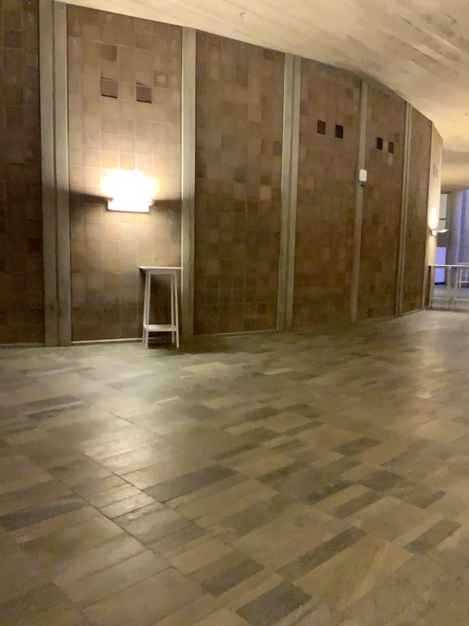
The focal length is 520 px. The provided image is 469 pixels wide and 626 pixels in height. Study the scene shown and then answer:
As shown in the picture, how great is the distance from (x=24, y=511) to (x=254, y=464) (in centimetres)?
142

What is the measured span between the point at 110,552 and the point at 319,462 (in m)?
1.59

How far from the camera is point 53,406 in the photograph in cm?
458

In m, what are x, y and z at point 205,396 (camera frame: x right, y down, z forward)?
(-0.27, 0.86, 4.97)

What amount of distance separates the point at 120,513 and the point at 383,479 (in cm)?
162

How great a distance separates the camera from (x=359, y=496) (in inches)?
119

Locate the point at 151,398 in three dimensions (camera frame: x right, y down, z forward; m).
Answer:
(-0.77, 0.86, 4.86)

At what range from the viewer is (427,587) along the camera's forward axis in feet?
7.25

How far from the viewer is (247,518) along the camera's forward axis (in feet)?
8.98

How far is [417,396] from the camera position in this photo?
16.3 ft

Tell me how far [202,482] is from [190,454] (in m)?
0.44

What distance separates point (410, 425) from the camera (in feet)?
13.8

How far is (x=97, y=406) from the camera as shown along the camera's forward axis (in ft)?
15.1

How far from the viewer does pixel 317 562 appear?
2.37m

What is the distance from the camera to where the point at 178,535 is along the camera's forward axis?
2.57 m

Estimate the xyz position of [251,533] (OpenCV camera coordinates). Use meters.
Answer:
(0.09, 1.13, 2.60)
